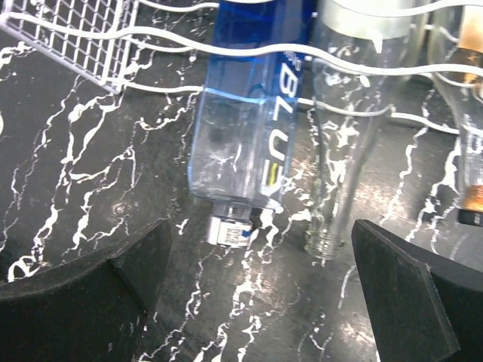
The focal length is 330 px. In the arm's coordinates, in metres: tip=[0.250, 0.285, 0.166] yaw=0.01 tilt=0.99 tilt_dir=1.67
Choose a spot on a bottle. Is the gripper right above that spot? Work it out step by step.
Bottle: at (245, 117)
Spot straight below the gripper: (283, 223)
Offset right in the picture ≈ -0.020 m
Offset up in the picture ≈ 0.075 m
Picture right, in the arm's axes = (cos(yaw), sin(yaw)) = (cos(0.01), sin(0.01)) = (1.000, 0.010)
Picture up, in the arm's axes = (-sin(yaw), cos(yaw)) = (-0.010, 1.000)
Move = offset right × picture right + offset up × picture up = -0.020 × (1.000, 0.010) + 0.075 × (-0.010, 1.000) = (-0.021, 0.075) m
Target = tip + move = (0.250, 0.285) + (-0.021, 0.075) = (0.229, 0.360) m
Distance to move = √((-0.021)² + 0.075²) = 0.078 m
Lined up (within 0.02 m)? 0.078 ≥ 0.02, so no
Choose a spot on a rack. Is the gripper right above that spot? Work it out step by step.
Rack: at (41, 22)
Spot straight below the gripper: (283, 223)
Offset right in the picture ≈ -0.145 m
Offset up in the picture ≈ 0.129 m
Picture right, in the arm's axes = (cos(yaw), sin(yaw)) = (cos(0.01), sin(0.01)) = (1.000, 0.010)
Picture up, in the arm's axes = (-sin(yaw), cos(yaw)) = (-0.010, 1.000)
Move = offset right × picture right + offset up × picture up = -0.145 × (1.000, 0.010) + 0.129 × (-0.010, 1.000) = (-0.146, 0.128) m
Target = tip + move = (0.250, 0.285) + (-0.146, 0.128) = (0.104, 0.413) m
Distance to move = √((-0.146)² + 0.128²) = 0.194 m
Lined up (within 0.02 m)? 0.194 ≥ 0.02, so no
